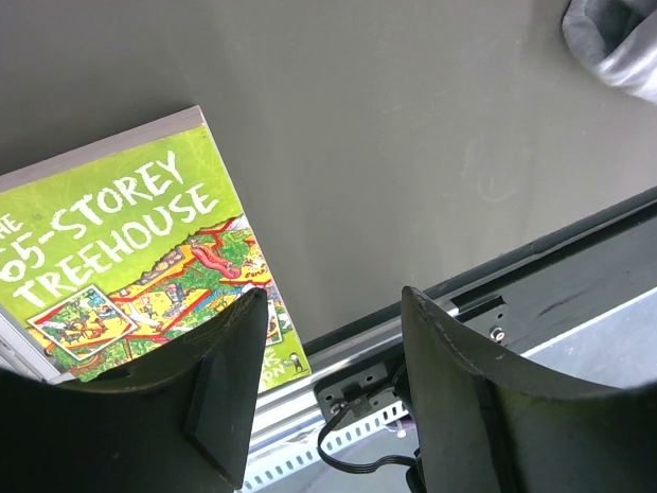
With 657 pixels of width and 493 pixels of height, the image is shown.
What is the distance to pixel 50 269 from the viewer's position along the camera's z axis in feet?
0.672

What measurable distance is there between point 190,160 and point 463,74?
17.8 cm

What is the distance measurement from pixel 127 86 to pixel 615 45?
31.4cm

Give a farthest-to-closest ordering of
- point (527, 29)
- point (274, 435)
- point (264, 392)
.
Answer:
1. point (274, 435)
2. point (264, 392)
3. point (527, 29)

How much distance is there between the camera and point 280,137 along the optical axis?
0.784ft

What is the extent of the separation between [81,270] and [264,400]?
19.7 centimetres

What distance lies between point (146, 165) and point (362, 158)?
5.16 inches

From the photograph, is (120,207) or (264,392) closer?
(120,207)

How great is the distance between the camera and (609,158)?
1.156 ft

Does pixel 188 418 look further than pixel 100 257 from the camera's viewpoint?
No

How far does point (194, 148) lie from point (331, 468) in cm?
38.6

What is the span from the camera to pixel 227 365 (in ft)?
0.319

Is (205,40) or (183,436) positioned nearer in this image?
(183,436)

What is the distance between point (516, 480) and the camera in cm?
6.1

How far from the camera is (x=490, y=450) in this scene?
64 mm

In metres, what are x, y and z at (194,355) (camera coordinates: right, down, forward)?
(-0.028, 0.023, 0.087)

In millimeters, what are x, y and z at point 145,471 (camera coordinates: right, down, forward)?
(-28, 34, 63)

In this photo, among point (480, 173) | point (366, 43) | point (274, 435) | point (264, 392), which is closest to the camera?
point (366, 43)

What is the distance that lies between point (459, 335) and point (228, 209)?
151mm

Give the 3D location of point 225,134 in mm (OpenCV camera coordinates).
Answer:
(-57, -62, 227)

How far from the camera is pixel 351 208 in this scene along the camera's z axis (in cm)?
28.3

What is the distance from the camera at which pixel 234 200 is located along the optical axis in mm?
216

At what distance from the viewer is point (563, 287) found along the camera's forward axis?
0.425 meters
